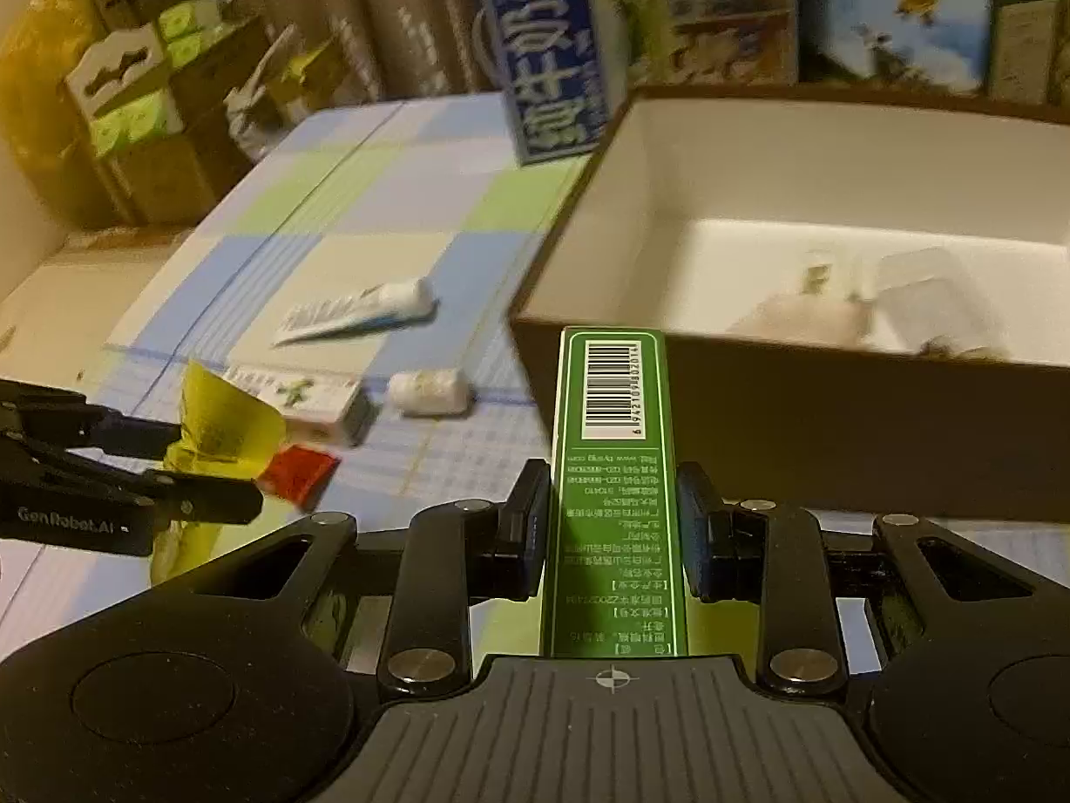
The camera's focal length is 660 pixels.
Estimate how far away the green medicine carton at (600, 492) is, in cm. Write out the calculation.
Physical span ≈ 2.3 cm
Edge pixels: (553, 492), (675, 492)
Span in pixels = 675 - 553 = 122 px
Depth = focal length × physical span / span in pixels = 660 × 2.3 / 122 = 12.4 cm
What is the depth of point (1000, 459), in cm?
25.5
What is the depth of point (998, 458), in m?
0.25
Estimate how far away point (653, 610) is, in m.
0.10
